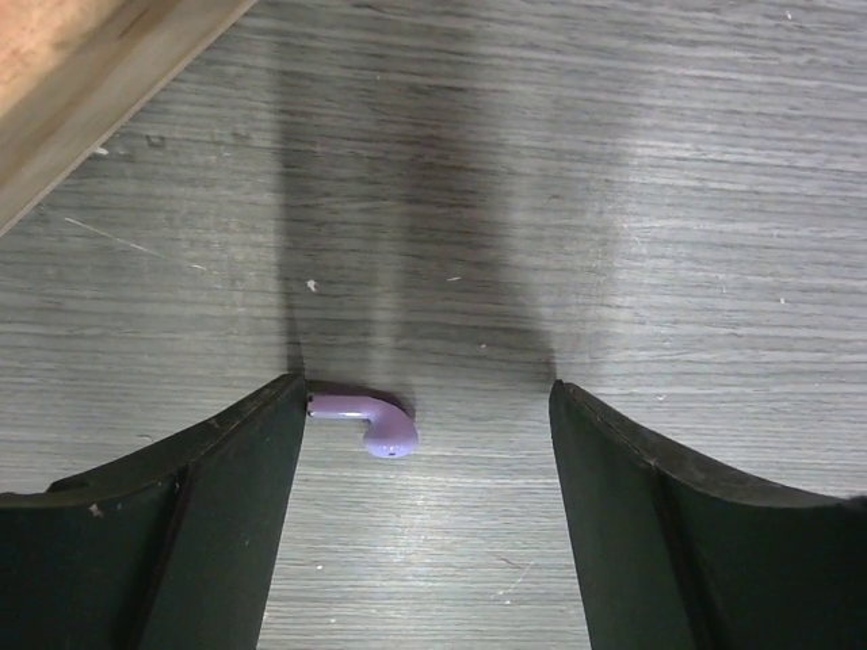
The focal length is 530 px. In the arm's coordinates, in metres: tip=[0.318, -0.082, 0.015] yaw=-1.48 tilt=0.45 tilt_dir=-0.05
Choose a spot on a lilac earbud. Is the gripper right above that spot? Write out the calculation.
Lilac earbud: at (389, 427)
Where the gripper would land: (425, 382)
Gap right in the picture ≈ -0.010 m
Gap up in the picture ≈ -0.013 m
Picture right, in the arm's axes = (cos(yaw), sin(yaw)) = (cos(-1.48), sin(-1.48)) = (0.091, -0.996)
Picture up, in the arm's axes = (-sin(yaw), cos(yaw)) = (0.996, 0.091)
Move = gap right · picture right + gap up · picture up = -0.010 · (0.091, -0.996) + (-0.013) · (0.996, 0.091) = (-0.014, 0.009) m
New position = tip + move = (0.318, -0.082) + (-0.014, 0.009) = (0.304, -0.073) m
Distance to move = √((-0.014)² + 0.009²) = 0.017 m
Lined up (within 0.02 m)? 0.017 < 0.02, so yes
